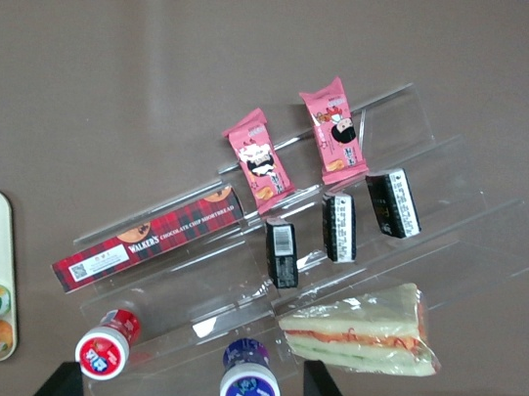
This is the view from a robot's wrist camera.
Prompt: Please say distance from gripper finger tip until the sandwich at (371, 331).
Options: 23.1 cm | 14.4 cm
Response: 23.1 cm

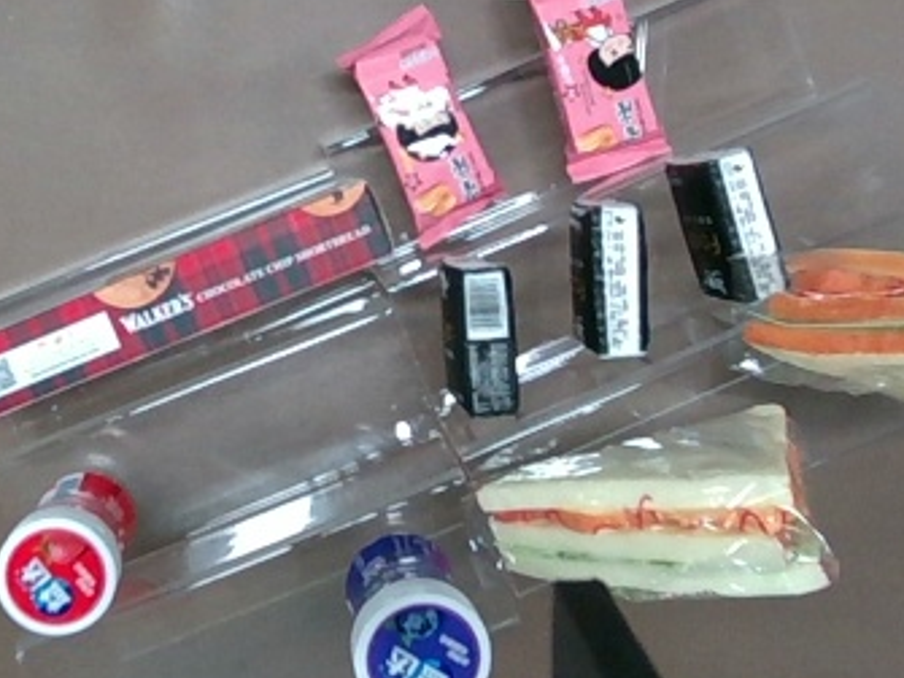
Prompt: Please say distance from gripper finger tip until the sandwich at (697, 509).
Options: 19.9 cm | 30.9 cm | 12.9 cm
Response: 30.9 cm

